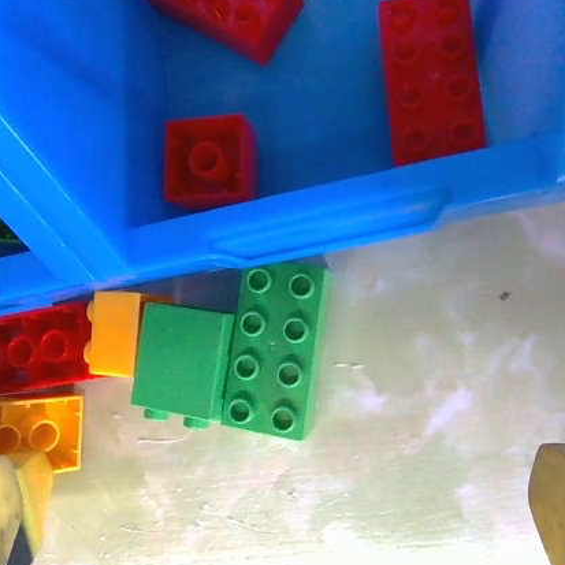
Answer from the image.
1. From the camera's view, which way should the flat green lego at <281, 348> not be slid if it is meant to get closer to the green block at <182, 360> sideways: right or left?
right
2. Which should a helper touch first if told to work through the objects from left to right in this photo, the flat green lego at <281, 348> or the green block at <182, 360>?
the green block
